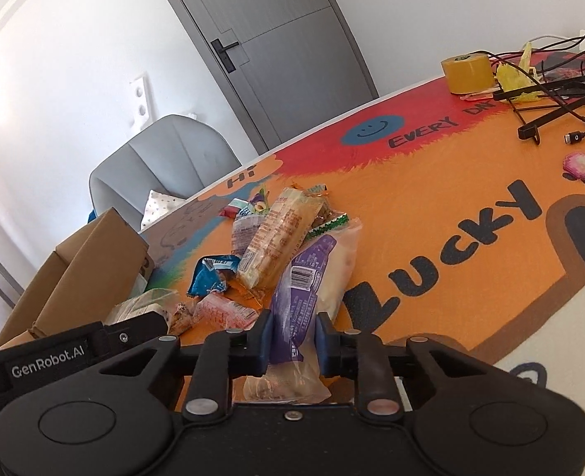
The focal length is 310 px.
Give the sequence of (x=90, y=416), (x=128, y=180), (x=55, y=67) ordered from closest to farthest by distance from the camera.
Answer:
(x=90, y=416) < (x=128, y=180) < (x=55, y=67)

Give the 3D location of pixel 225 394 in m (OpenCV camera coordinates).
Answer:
(-0.015, 0.034, 0.061)

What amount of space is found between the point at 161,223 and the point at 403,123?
420 millimetres

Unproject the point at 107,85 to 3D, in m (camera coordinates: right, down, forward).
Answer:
(-1.143, -0.944, 1.487)

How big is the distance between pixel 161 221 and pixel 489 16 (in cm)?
96.9

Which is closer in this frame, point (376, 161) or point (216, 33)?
point (376, 161)

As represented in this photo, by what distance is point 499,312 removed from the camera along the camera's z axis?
0.449 feet

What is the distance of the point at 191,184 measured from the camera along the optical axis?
93.7 cm

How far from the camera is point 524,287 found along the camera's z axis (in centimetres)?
13.8

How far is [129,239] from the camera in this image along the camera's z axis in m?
0.34

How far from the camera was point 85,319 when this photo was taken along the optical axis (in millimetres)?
228

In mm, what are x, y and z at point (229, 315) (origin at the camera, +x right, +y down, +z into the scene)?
(-43, 53, 205)

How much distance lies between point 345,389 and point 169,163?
3.045 ft

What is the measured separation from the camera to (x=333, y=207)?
29.3cm

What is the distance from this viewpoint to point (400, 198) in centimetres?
25.4

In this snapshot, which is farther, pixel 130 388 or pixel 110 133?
pixel 110 133

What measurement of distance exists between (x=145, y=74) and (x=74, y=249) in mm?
1623

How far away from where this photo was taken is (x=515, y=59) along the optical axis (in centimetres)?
40.0

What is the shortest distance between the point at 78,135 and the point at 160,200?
1.39 meters

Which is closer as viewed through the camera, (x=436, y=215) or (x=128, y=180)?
(x=436, y=215)

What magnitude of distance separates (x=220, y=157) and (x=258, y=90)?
1007 mm

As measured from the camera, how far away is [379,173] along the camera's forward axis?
0.993 feet

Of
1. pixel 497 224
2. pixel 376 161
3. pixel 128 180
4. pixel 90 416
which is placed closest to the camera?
pixel 90 416
